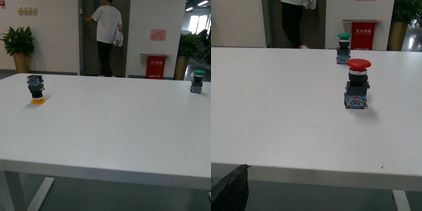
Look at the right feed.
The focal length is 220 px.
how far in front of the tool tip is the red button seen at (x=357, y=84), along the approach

~244 mm

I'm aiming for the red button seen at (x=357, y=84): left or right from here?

right

